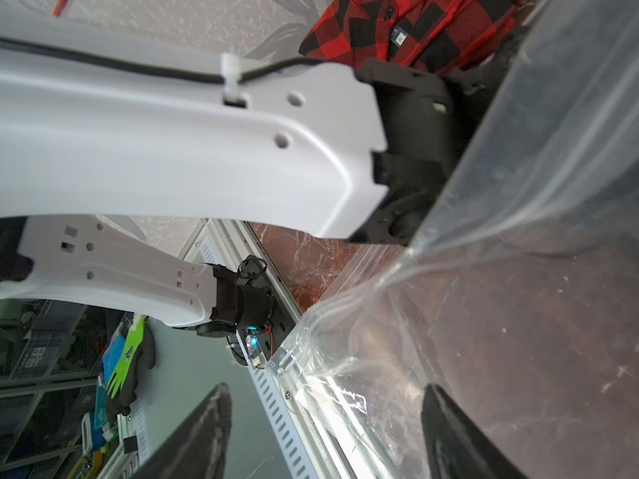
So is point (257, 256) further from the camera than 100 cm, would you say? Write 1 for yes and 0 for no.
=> 0
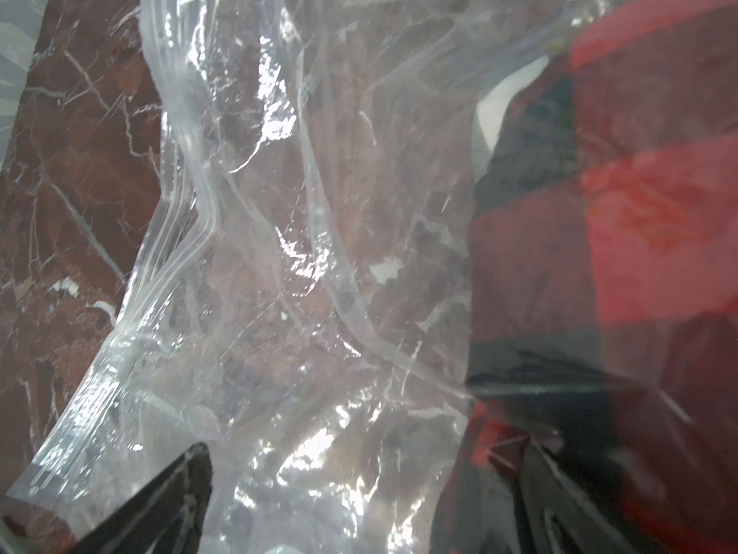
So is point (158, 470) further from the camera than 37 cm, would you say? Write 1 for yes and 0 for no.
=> 0
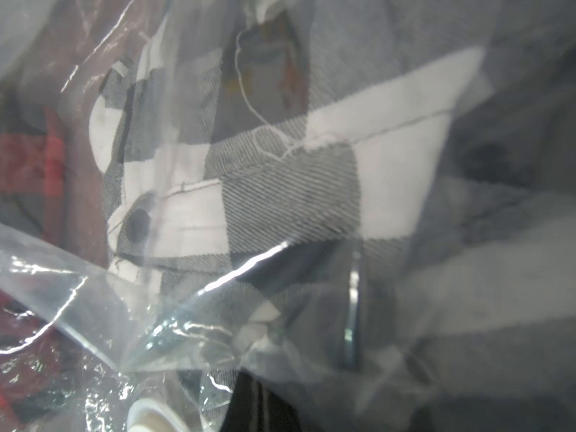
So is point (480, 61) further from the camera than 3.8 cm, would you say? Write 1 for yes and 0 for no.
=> 1
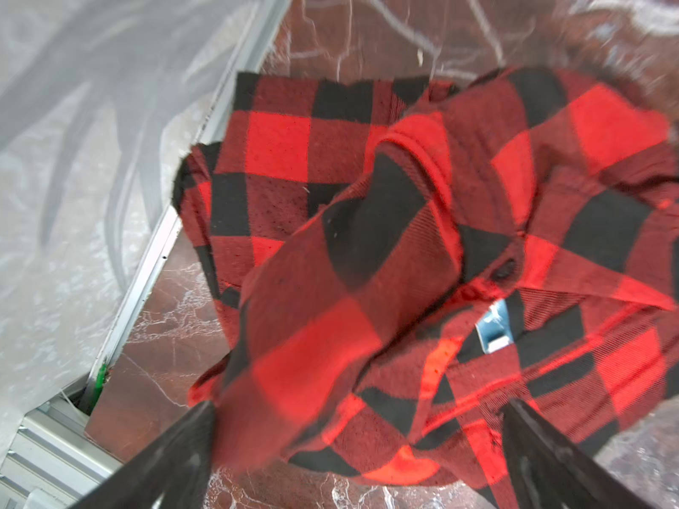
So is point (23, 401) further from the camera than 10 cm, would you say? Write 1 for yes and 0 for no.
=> 1
